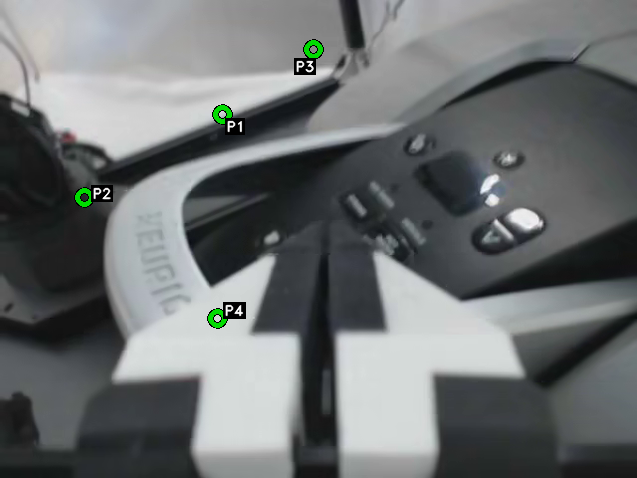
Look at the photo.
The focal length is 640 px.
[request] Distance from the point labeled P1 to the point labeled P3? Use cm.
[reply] 15.8 centimeters
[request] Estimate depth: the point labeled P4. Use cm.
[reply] 7.8 centimeters
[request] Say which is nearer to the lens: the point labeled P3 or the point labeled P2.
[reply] The point labeled P2
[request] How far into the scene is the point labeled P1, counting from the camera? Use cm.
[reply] 79.1 centimeters
